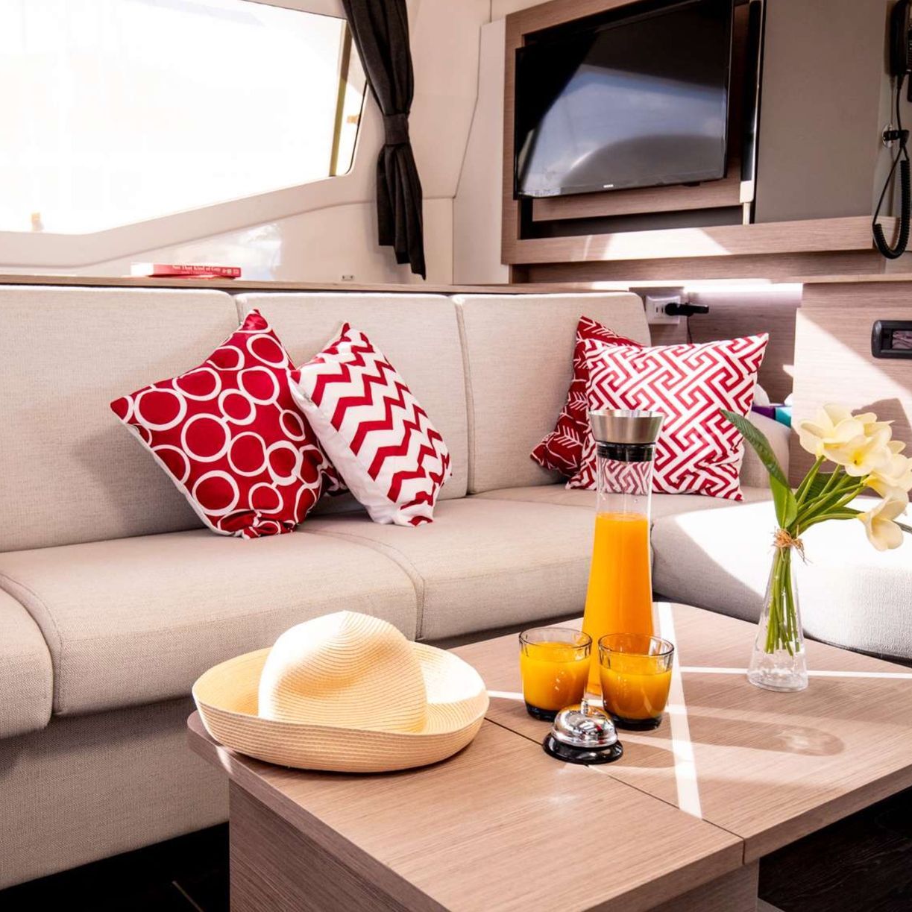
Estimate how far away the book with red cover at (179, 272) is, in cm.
308.8
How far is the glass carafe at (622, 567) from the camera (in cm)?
124.0
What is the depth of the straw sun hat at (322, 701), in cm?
109.4
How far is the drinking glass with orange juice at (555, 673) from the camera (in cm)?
121.1
